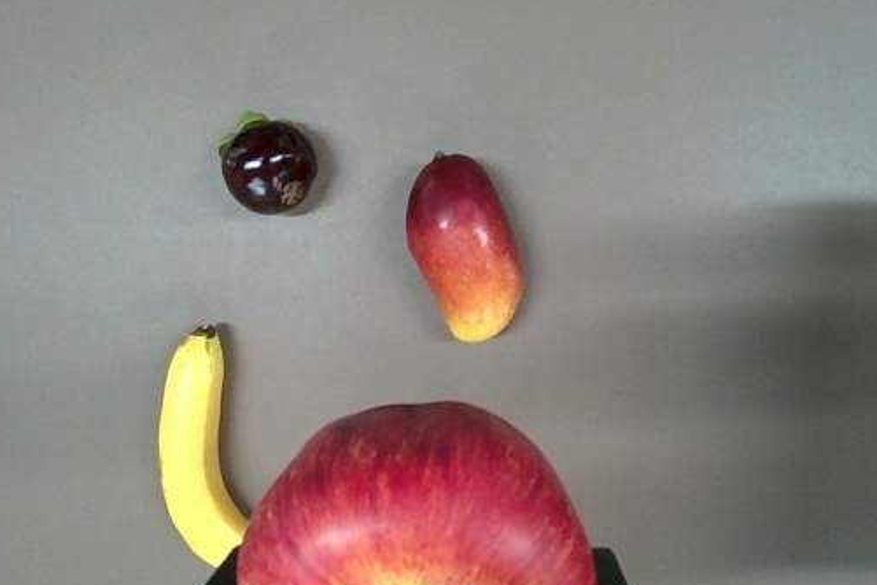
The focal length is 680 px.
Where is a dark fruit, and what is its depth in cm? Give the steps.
Location: (270, 165)
Opposite edges: (231, 133), (305, 196)
Size in pixels = √((305 − 231)² + (196 − 133)²) = 97 px
True size ≈ 5.8 cm
Depth = focal length × true size ÷ size in pixels = 680 × 5.8 ÷ 97 = 40.7 cm
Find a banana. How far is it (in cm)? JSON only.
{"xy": [207, 519], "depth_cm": 47.7}
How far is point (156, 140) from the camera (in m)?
0.470
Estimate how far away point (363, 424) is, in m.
0.130
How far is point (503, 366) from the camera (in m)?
0.491
